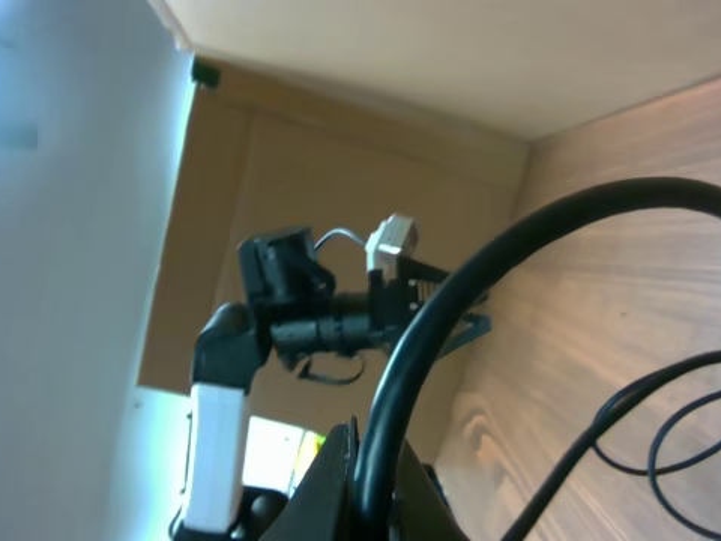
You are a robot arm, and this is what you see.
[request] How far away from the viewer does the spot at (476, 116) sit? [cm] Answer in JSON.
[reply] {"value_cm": 97.7}
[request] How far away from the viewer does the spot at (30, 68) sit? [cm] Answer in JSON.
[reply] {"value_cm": 227.3}
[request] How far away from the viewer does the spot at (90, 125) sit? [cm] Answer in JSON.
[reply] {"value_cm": 232.4}
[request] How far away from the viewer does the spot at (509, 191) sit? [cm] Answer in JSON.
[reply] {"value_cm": 107.4}
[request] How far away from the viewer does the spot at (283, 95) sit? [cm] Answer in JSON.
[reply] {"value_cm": 104.3}
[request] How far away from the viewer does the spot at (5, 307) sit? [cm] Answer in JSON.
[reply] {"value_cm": 241.8}
